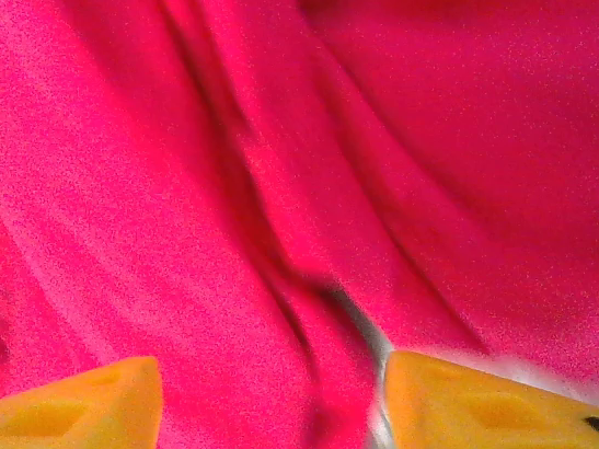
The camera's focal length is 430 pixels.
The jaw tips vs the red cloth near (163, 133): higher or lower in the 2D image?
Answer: lower
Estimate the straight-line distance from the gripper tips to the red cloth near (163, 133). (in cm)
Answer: 7.6 cm
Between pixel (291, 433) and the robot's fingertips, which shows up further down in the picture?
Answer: pixel (291, 433)
